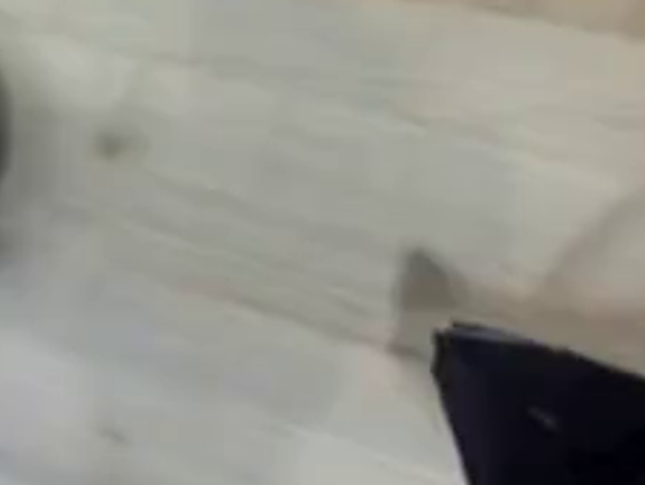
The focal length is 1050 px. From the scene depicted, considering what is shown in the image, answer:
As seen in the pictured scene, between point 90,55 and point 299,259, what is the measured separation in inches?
5.16

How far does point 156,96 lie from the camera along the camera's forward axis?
44.7 cm

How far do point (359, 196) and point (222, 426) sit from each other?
11.4cm

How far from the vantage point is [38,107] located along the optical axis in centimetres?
46.4

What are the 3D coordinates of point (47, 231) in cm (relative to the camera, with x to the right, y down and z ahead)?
(-12.5, -0.5, 46.6)

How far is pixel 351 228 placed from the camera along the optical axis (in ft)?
1.389

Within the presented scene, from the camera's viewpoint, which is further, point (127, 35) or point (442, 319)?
point (127, 35)

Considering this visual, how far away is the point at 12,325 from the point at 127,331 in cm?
6.1

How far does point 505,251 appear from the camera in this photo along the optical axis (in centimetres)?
40.6

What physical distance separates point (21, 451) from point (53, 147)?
0.143 metres

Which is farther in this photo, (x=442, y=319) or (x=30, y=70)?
(x=30, y=70)

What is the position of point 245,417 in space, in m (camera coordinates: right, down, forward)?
(-0.033, 0.074, 0.441)

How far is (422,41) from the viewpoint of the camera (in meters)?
0.412

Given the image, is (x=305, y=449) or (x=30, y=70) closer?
(x=305, y=449)

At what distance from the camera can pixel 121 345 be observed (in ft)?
1.500

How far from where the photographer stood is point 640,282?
39.2 cm

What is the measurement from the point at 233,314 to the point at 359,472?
0.272 ft

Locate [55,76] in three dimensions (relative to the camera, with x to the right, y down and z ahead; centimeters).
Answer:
(-12.0, -7.5, 46.1)

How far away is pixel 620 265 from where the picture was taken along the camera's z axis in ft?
1.292

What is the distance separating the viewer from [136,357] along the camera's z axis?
45.5cm
